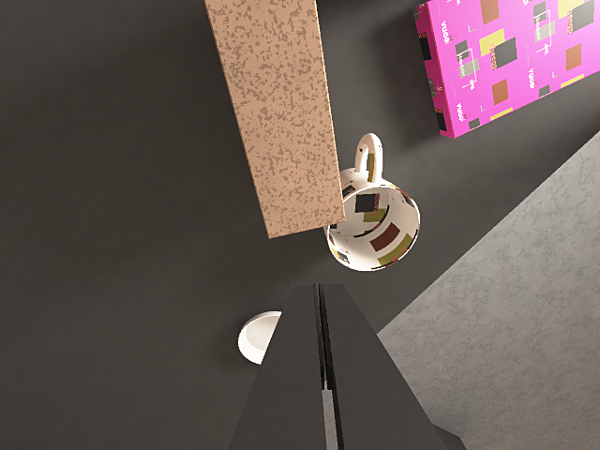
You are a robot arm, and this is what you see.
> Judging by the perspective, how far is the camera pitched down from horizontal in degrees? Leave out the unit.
64
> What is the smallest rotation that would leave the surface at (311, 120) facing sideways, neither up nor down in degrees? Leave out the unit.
90
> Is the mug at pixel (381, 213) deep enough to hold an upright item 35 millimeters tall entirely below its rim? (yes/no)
yes
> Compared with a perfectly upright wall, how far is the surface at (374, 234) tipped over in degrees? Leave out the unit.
3
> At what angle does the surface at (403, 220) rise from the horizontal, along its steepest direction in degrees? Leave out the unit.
87
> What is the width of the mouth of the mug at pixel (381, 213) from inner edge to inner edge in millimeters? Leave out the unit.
75
